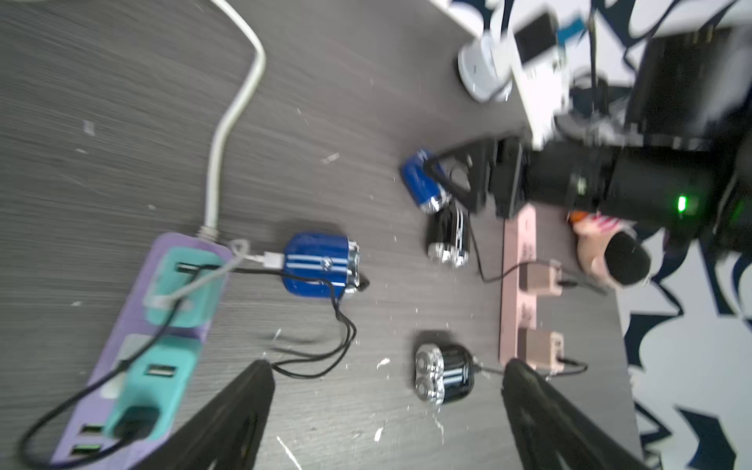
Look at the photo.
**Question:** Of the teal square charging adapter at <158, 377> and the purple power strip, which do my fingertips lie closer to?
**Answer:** the teal square charging adapter

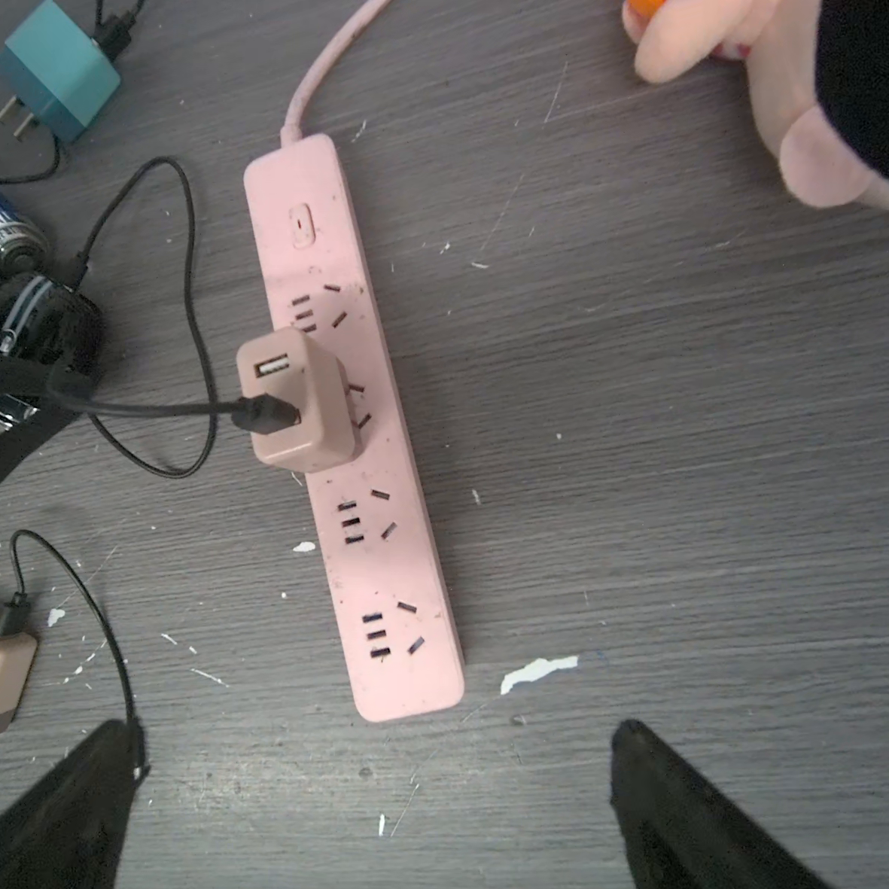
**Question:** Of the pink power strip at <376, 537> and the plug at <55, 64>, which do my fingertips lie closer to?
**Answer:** the pink power strip

